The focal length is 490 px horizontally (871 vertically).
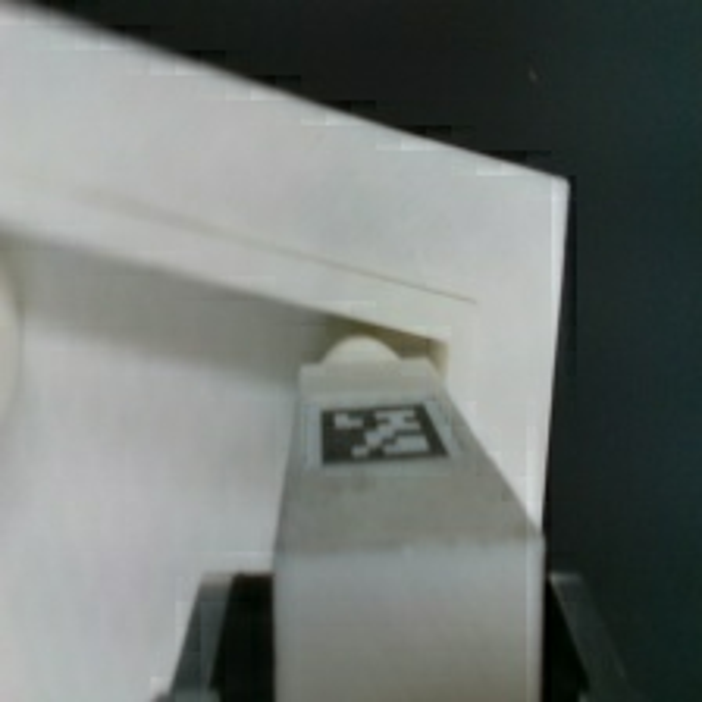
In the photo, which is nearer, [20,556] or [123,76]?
[123,76]

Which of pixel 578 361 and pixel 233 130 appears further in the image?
pixel 578 361

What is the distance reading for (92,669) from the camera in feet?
0.476

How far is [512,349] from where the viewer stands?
12.1 cm

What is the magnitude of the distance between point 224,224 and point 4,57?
55 millimetres

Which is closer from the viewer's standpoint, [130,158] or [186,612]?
[130,158]

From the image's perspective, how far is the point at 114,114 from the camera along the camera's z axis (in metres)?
0.116

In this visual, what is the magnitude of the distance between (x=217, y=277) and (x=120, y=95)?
3.2cm

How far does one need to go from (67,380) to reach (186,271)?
0.051m

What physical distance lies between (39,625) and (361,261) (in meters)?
0.112

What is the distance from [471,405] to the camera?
4.77 inches

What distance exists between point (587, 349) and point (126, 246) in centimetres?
13.1

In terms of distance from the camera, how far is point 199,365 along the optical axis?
14.4 cm

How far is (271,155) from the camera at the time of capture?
11.7 centimetres

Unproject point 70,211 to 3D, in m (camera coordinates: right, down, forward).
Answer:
(-0.067, -0.018, 0.116)

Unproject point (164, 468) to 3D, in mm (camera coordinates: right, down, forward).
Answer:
(-56, 20, 144)

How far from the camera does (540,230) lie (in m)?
0.121

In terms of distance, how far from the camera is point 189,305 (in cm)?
14.3

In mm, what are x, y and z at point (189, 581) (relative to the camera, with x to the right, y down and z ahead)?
(-49, 39, 146)

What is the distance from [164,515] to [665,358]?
0.154 meters

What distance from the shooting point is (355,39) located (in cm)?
14.6
